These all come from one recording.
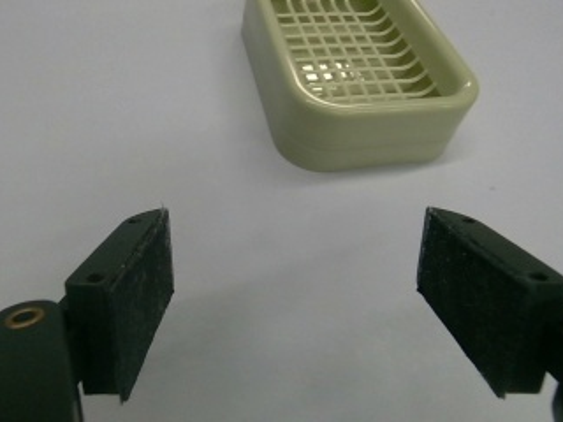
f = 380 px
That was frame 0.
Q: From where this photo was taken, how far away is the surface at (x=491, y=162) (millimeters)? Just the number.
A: 188
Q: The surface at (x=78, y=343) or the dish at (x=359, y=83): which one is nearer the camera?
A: surface at (x=78, y=343)
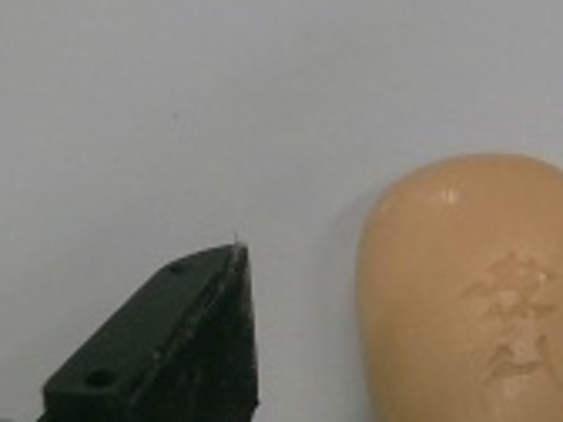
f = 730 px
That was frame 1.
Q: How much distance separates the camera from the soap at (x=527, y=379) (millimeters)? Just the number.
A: 122
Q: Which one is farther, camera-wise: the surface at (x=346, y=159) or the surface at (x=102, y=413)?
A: surface at (x=346, y=159)
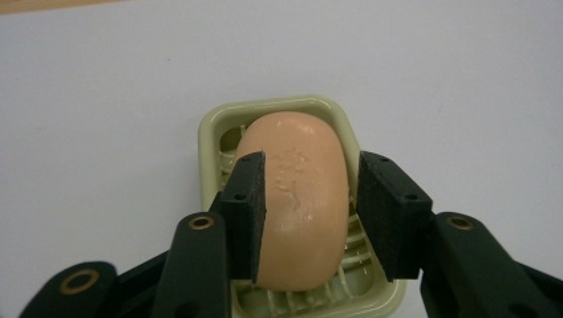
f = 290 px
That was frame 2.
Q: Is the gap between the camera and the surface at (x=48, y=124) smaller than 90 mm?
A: No.
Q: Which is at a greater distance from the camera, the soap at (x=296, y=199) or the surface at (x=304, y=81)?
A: surface at (x=304, y=81)
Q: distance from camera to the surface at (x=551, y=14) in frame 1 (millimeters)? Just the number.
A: 197
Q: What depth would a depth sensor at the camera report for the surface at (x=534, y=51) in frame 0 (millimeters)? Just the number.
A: 249
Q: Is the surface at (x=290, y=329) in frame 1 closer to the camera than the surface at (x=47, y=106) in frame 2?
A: Yes.
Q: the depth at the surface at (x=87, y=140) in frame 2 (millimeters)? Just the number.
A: 184
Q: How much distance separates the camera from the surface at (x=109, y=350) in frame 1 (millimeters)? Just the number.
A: 77
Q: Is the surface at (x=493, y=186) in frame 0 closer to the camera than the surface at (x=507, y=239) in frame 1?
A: No.
